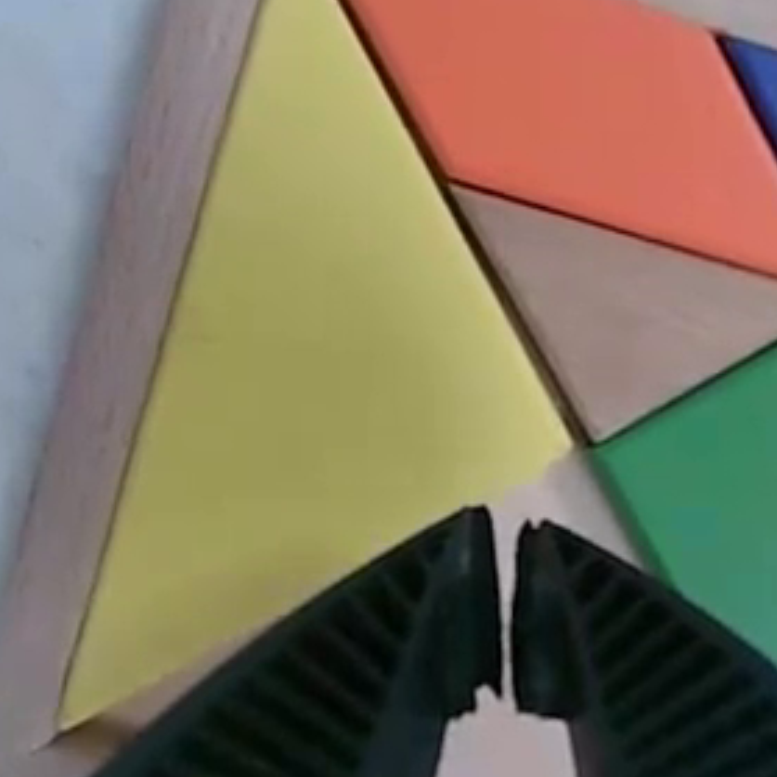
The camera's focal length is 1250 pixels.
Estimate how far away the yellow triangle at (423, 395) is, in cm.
15.3
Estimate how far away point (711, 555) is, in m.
0.155
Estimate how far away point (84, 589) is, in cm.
15.3
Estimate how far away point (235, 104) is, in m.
0.151
